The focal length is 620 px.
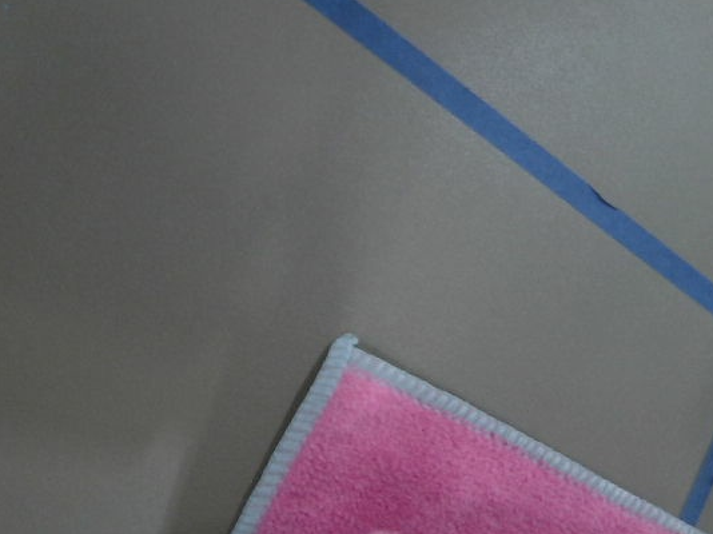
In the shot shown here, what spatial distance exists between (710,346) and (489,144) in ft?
0.402

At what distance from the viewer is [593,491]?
0.223 m

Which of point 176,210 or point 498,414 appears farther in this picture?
point 498,414

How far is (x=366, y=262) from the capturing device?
0.630 feet

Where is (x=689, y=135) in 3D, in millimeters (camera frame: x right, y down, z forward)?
(125, -49, 236)

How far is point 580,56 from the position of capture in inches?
8.56

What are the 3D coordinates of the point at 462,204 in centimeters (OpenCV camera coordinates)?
(3.5, -2.0, 20.3)

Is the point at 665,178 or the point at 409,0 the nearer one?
the point at 409,0

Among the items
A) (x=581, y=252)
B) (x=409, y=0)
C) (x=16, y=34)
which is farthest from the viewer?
(x=581, y=252)

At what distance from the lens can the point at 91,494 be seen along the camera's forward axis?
0.166 meters

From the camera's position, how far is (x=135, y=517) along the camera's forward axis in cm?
17.0

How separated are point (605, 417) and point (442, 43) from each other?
0.143 meters

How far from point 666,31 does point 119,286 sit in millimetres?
211

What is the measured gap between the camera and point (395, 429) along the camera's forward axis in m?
0.196

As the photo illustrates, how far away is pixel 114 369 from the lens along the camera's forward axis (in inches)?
6.58

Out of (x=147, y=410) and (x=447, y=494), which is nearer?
(x=147, y=410)

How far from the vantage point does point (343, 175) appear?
0.619 feet

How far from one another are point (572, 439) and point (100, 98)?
18.9 centimetres

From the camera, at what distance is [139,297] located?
0.169m

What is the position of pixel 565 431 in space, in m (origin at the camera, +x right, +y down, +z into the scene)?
(0.073, 0.058, 0.221)

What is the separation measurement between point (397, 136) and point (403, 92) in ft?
0.046

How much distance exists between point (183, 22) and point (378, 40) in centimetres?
5.9

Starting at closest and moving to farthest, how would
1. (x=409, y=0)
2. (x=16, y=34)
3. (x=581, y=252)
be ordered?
(x=16, y=34), (x=409, y=0), (x=581, y=252)
